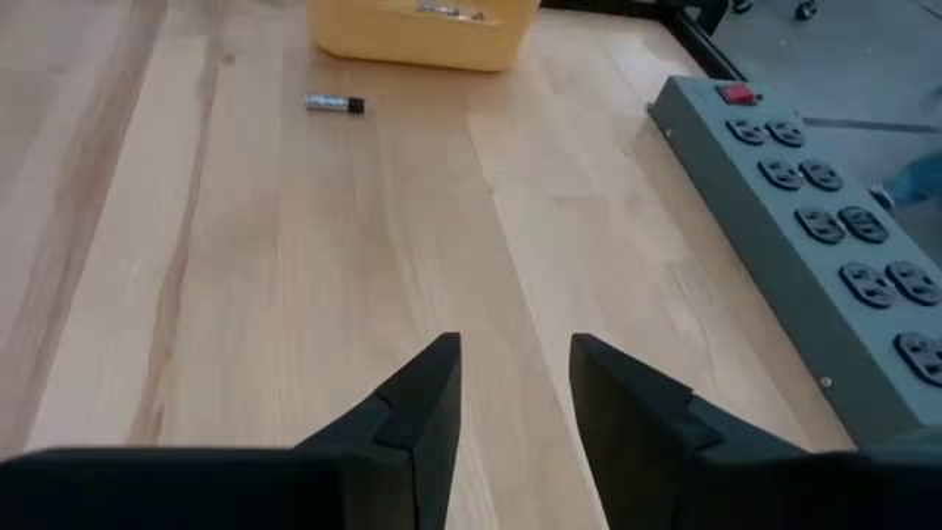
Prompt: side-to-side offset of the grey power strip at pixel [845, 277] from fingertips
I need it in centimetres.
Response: About 21.9 cm to the right.

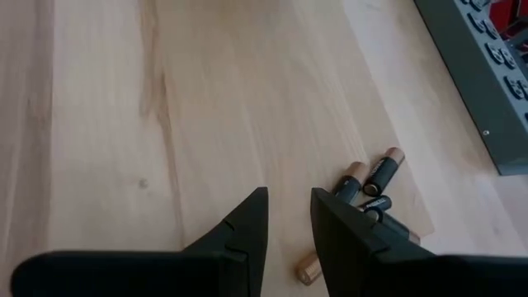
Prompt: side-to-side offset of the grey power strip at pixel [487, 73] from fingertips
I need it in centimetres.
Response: About 25.0 cm to the right.

